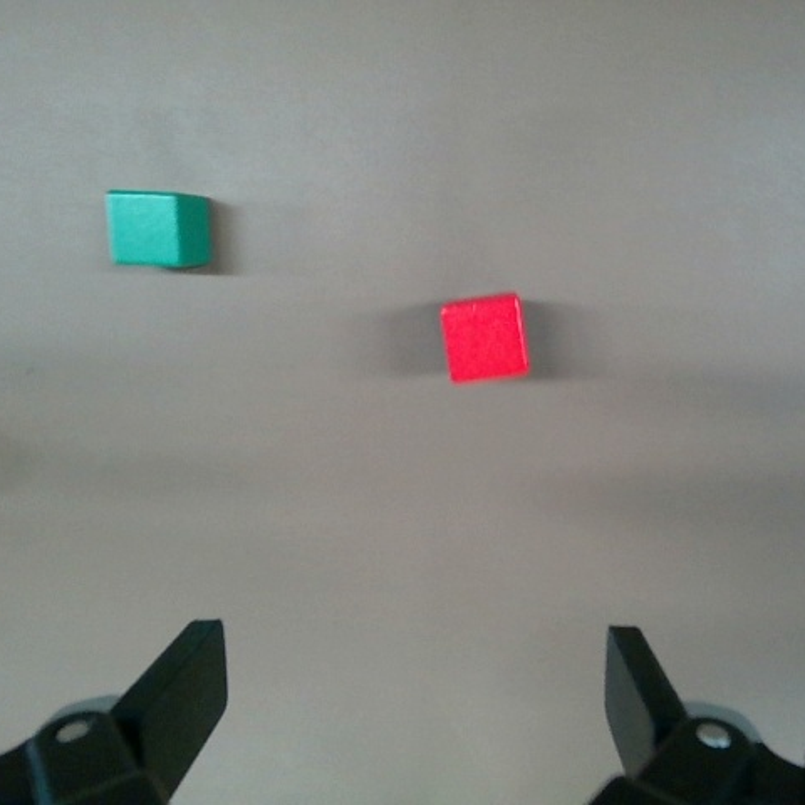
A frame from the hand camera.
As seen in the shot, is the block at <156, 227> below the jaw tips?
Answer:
no
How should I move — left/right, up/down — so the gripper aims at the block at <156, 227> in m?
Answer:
left 0.196, up 0.148
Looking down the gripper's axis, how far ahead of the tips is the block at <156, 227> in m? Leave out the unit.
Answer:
0.296
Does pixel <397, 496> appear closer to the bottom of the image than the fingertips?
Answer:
no
